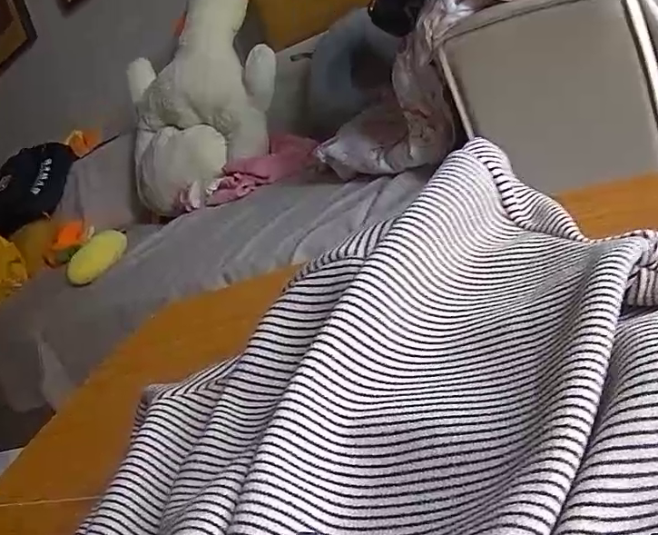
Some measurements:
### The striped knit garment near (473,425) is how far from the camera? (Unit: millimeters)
Relative to the camera, the striped knit garment near (473,425) sits at a depth of 192 mm.

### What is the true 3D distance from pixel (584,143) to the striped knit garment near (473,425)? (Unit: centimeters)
The vector from pixel (584,143) to the striped knit garment near (473,425) has a length of 65.2 cm.

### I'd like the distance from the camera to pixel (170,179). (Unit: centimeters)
In camera coordinates, pixel (170,179) has a depth of 169.2 cm.

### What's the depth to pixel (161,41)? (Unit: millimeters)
In this image, the depth of pixel (161,41) is roughly 1995 mm.

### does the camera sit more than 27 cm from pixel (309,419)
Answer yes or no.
no

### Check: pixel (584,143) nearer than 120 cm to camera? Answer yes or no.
yes

